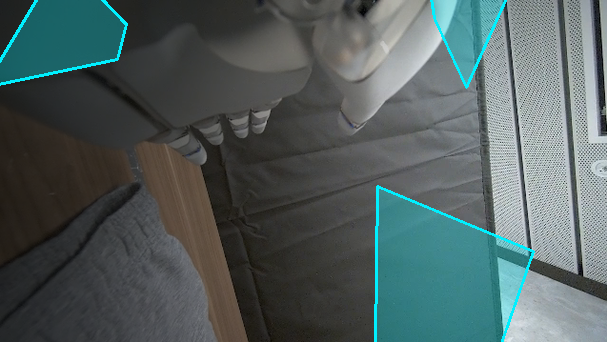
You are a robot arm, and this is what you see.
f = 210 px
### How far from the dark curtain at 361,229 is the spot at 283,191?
Best guess: 0.235 m.

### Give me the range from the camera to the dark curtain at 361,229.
I'd estimate 0.574 m.

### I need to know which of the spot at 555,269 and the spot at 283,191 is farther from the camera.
I'd go with the spot at 555,269.

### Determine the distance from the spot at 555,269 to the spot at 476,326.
They're about 0.915 m apart.

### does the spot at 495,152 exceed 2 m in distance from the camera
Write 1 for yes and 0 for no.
0

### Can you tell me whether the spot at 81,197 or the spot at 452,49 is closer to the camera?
Going with the spot at 81,197.

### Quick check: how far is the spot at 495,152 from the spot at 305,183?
It comes to 1.405 m.

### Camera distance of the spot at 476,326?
It's about 0.726 m away.

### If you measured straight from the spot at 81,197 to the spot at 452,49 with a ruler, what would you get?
About 0.787 m apart.

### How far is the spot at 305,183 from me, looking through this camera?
0.523 m.

